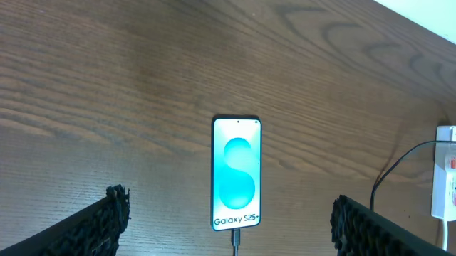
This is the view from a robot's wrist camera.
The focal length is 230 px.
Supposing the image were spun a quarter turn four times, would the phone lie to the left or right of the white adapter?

left

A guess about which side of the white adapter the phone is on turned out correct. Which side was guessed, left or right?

left

